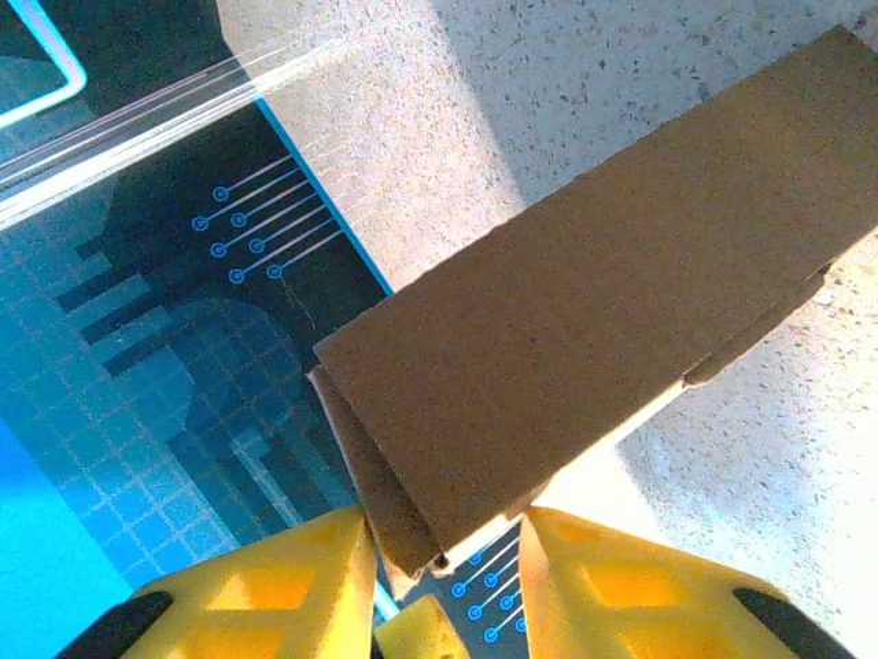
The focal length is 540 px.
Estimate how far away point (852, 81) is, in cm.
11.5
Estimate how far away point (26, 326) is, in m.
0.566
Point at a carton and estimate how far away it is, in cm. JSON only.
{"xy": [604, 316], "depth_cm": 9.1}
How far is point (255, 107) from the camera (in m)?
0.650
